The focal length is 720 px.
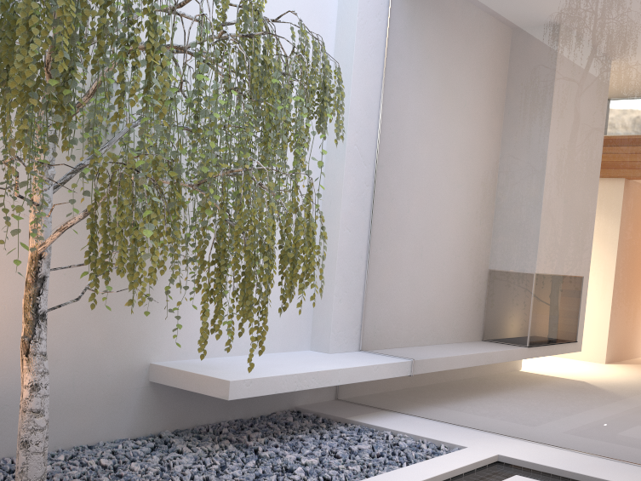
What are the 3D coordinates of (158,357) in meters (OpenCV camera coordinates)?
(-0.87, 0.68, 4.47)

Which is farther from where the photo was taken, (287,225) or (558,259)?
(558,259)

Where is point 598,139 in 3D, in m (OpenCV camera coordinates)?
(1.57, -0.62, 4.05)

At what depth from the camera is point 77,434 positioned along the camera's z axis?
4.18 metres

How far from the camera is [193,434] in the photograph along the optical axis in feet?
14.5

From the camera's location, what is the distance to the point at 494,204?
455 centimetres

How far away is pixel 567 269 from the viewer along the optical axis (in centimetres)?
412

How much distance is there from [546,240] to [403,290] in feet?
3.86

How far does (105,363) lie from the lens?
426cm

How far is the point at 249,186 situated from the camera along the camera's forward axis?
2.95 m

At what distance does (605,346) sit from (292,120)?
83.1 inches

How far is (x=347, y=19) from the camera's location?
5183 millimetres

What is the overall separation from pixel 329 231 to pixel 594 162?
75.5 inches

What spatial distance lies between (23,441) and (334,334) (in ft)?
7.00

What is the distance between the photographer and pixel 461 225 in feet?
15.5

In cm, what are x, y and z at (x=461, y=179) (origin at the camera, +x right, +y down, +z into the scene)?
(89, -42, 475)

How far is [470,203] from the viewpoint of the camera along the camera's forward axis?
184 inches

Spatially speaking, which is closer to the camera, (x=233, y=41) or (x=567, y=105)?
(x=233, y=41)

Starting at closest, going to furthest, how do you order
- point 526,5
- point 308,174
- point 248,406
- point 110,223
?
point 110,223, point 308,174, point 526,5, point 248,406

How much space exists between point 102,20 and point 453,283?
2.87m

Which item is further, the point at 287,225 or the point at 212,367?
the point at 212,367

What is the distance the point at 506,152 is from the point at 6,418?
118 inches

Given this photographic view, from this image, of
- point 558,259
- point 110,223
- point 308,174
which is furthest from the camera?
point 558,259
